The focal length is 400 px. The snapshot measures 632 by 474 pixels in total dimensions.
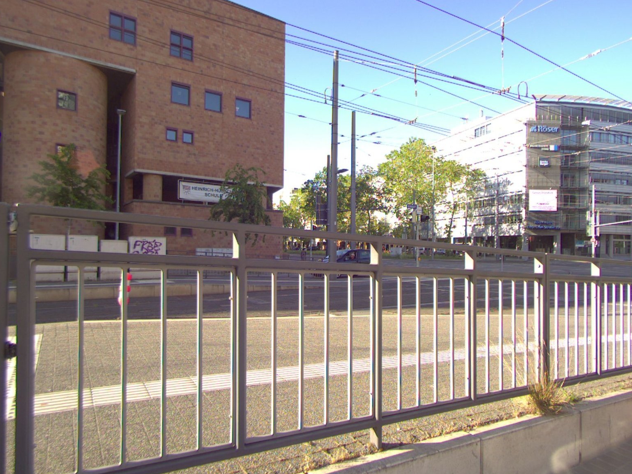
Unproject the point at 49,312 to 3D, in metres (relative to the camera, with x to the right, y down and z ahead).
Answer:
(-5.24, 1.43, 7.69)

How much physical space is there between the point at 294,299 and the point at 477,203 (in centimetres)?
7525

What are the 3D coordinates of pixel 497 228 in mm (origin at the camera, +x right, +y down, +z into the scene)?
(32042, -1345, 72753)

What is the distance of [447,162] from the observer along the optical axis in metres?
62.9

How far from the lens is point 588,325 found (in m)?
6.50

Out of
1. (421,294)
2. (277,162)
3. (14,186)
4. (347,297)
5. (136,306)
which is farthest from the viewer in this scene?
(277,162)

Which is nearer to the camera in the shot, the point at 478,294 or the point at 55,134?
the point at 478,294

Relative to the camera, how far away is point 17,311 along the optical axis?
297 inches

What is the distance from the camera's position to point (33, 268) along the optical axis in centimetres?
1137

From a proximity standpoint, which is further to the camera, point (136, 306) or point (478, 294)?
point (478, 294)

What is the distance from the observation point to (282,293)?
1158 centimetres

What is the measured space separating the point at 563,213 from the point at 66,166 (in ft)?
247

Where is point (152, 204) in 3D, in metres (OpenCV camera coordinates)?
(-11.62, -2.23, 28.11)

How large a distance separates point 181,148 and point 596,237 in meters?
71.5

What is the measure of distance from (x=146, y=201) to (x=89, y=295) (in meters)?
19.5

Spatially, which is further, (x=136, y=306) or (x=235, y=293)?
(x=235, y=293)

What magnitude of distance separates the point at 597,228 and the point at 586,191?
6.33 meters

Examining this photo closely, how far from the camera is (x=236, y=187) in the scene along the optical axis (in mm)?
26000

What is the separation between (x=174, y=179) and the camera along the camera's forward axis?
31.9 metres

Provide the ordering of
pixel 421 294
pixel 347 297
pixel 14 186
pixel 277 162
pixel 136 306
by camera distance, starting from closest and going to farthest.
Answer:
pixel 136 306, pixel 347 297, pixel 421 294, pixel 14 186, pixel 277 162

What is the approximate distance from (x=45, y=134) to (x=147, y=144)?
20.1 feet

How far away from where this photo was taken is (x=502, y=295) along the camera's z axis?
11942 millimetres

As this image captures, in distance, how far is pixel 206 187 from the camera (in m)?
30.8
